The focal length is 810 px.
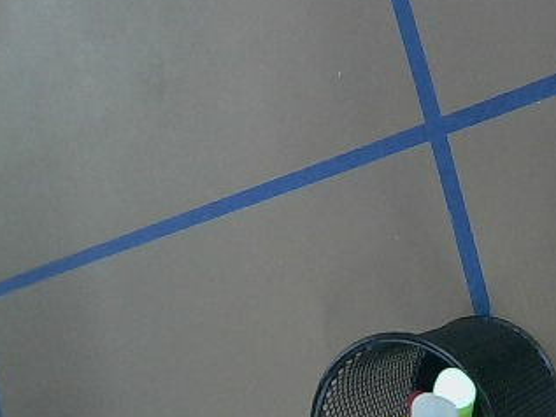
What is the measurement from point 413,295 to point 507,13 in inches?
6.26

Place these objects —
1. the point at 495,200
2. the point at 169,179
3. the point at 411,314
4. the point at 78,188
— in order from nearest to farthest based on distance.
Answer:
the point at 495,200 < the point at 411,314 < the point at 169,179 < the point at 78,188

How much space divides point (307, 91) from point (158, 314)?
0.600 feet

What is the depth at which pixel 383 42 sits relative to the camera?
45.1 cm

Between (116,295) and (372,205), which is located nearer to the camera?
(372,205)

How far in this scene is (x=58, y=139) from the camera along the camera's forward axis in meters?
0.604

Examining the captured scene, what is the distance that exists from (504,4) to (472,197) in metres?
0.101

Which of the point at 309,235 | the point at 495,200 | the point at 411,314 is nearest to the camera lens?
the point at 495,200

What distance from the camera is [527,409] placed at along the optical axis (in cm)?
36.4

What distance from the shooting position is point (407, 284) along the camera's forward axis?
0.443 meters

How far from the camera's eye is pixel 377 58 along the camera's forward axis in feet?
1.488

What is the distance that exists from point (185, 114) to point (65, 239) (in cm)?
13.9

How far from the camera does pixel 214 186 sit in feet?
1.712

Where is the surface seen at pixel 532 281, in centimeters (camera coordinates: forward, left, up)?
(40.2, -13.0, -3.7)

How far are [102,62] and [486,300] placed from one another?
317mm

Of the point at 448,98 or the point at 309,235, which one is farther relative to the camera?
the point at 309,235

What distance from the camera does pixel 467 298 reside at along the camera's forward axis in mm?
422

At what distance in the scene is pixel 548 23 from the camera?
396 mm

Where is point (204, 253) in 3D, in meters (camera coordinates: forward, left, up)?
(0.527, 0.046, -0.029)

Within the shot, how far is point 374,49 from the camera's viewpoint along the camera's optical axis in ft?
1.490

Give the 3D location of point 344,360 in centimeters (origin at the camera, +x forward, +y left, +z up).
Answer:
(38.1, -3.2, -7.2)

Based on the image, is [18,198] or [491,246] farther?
[18,198]

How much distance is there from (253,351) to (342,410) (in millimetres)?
118
